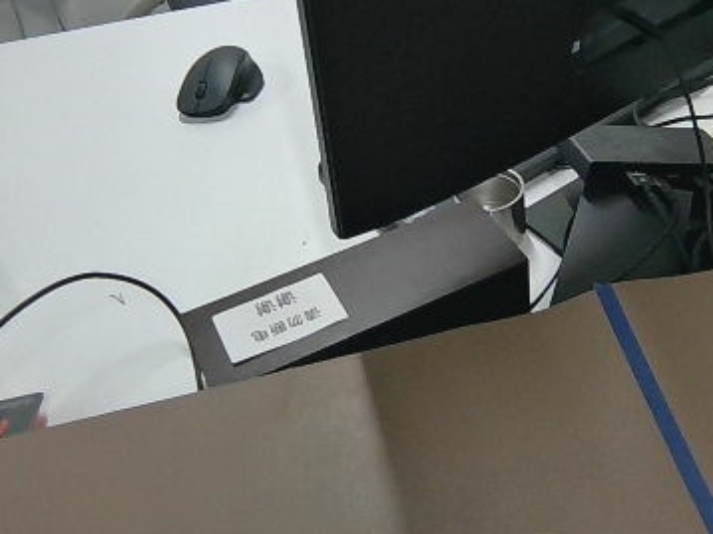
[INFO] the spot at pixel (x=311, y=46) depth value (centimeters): 46.6
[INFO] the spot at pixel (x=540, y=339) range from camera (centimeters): 52.5
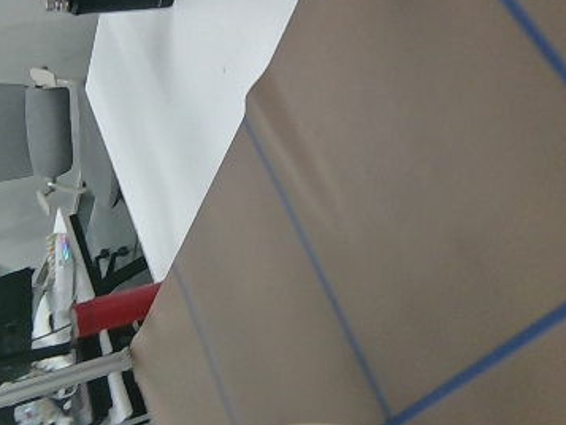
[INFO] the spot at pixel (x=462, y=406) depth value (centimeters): 68.6
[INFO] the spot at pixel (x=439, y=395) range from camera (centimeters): 71.0
